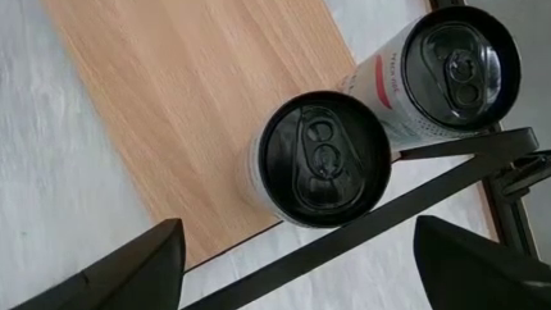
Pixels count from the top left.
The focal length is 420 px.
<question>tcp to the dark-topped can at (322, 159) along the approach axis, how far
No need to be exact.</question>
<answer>About 6cm along the axis.</answer>
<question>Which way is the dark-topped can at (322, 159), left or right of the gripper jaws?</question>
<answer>From what I can see, right.</answer>
